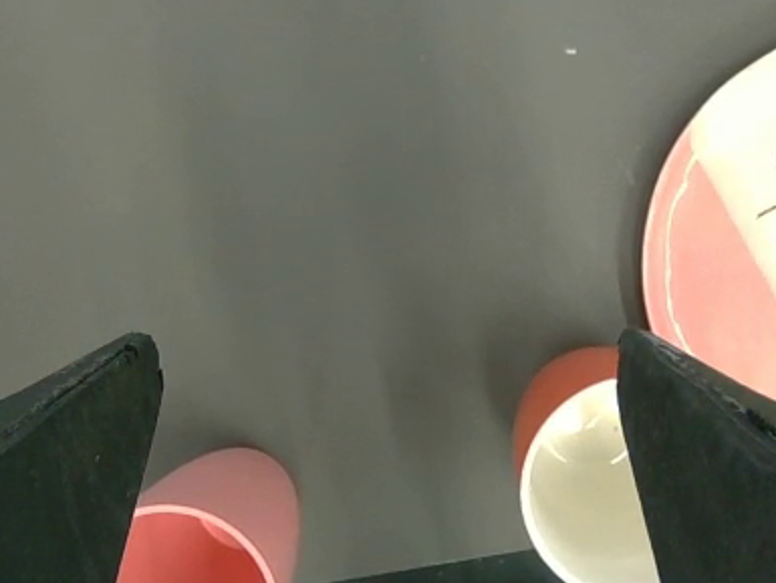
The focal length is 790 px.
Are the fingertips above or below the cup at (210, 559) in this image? above
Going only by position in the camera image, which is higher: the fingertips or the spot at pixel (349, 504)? the fingertips
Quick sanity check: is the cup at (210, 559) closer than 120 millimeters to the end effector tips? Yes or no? no
